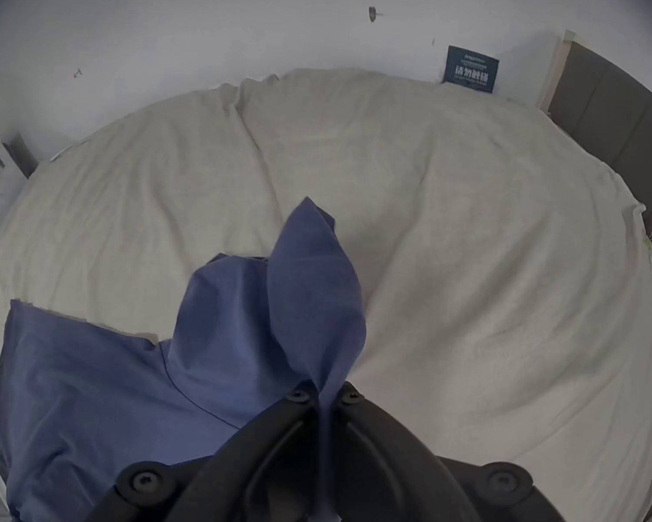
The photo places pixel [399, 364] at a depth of 16.2 cm.
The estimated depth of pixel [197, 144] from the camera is 34.1 cm.
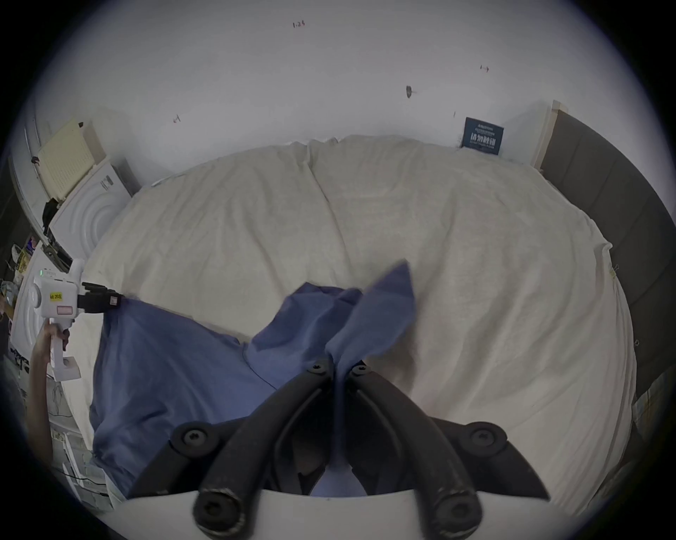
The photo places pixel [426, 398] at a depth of 16.3 cm.
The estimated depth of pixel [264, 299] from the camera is 25.5 cm.
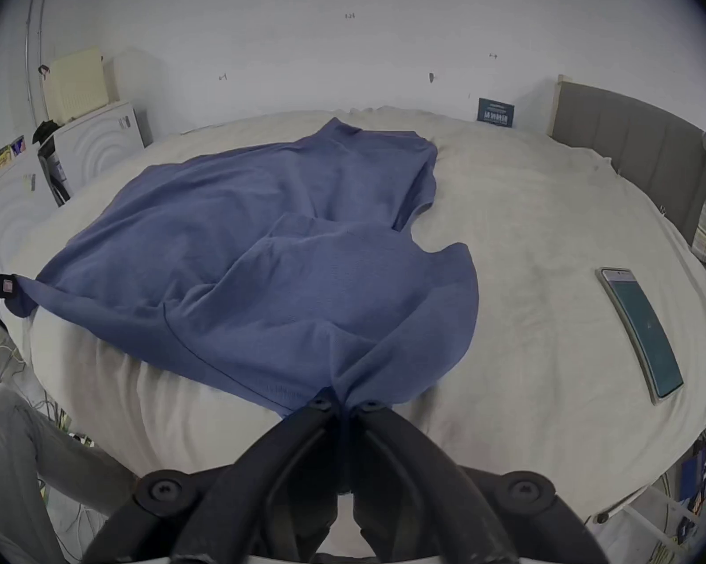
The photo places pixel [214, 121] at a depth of 102.2 cm.
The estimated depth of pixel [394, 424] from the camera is 7.6 cm.
